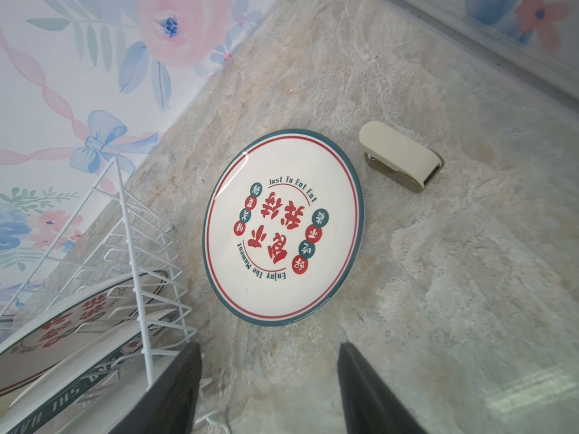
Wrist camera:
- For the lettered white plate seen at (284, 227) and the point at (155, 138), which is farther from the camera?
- the point at (155, 138)
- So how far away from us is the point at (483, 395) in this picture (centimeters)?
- approximately 17.3 cm
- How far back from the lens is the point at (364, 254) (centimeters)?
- approximately 22.9 cm
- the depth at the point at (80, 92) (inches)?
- approximately 14.8 in
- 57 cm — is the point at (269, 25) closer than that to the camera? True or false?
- true
